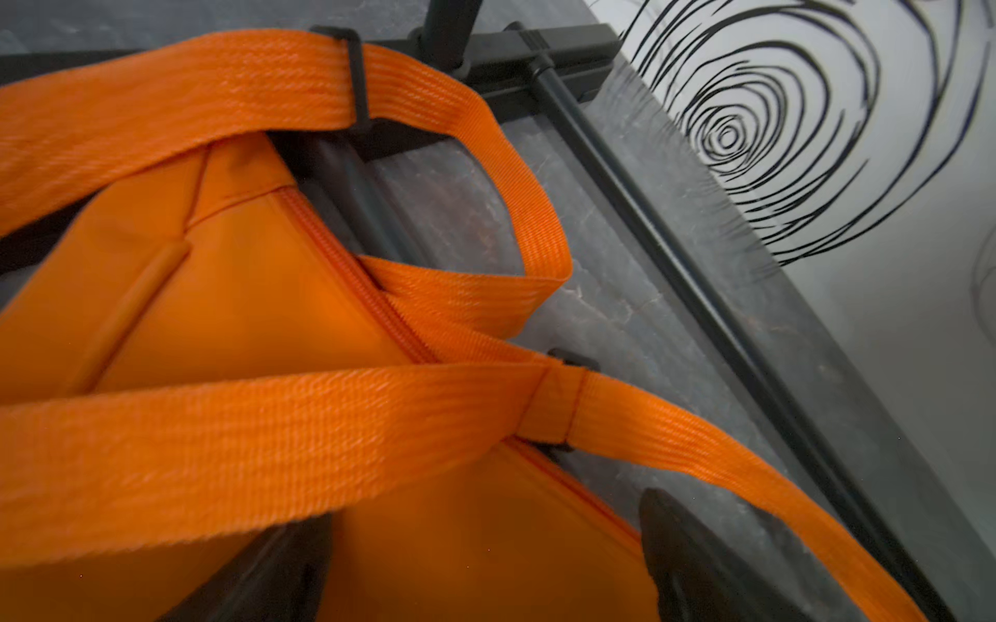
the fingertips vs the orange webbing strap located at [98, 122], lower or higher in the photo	lower
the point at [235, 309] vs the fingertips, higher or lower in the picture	higher
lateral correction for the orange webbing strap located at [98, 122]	left
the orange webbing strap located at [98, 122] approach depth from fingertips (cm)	4.1
